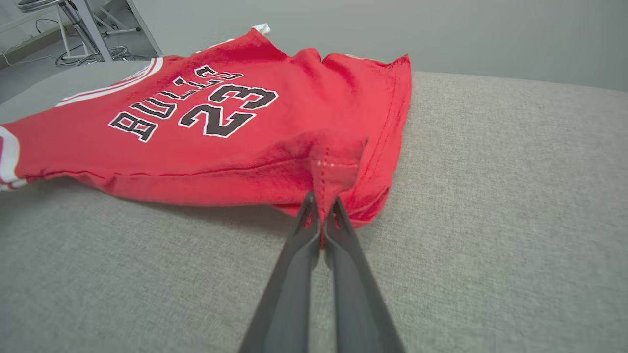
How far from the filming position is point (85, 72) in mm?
426

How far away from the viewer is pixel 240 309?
5.24 inches

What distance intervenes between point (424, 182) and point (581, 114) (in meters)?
0.183

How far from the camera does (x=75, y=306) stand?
0.478ft

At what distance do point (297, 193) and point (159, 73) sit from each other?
1.073 ft

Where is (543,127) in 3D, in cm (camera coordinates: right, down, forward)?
(19.9, -4.1, 19.9)

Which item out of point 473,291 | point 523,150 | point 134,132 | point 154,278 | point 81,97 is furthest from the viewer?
point 81,97

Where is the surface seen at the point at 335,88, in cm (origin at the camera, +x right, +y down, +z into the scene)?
(2.5, -9.3, 25.9)

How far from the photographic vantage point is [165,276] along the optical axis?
150mm

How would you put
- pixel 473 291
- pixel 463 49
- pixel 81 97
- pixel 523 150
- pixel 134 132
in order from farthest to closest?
pixel 463 49 → pixel 81 97 → pixel 134 132 → pixel 523 150 → pixel 473 291

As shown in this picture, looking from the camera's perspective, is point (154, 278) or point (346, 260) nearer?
point (346, 260)

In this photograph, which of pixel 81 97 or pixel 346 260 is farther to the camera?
pixel 81 97

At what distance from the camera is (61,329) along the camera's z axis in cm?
13.8

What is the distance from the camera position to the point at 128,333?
0.133 m

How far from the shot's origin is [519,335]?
111 mm

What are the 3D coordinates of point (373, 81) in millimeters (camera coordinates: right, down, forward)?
(65, -102, 258)

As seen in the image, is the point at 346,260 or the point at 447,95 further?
the point at 447,95

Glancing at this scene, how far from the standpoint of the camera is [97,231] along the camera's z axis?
0.177 meters

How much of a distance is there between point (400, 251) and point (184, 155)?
18.6cm

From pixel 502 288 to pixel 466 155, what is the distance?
0.324 feet

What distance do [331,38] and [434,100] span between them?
0.339m

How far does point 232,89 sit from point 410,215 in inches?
9.45

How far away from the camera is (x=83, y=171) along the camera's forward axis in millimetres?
199
